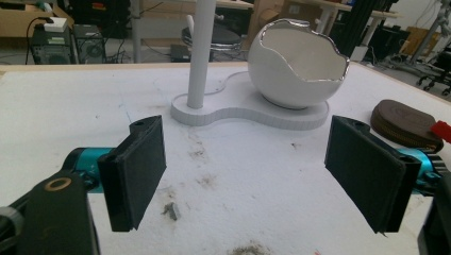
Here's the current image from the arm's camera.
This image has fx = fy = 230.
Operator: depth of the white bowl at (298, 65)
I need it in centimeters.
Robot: 37.1
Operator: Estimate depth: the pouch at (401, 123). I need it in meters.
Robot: 0.326
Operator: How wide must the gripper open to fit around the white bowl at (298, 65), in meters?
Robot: 0.124
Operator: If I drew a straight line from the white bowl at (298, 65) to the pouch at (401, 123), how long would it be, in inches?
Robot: 6.7
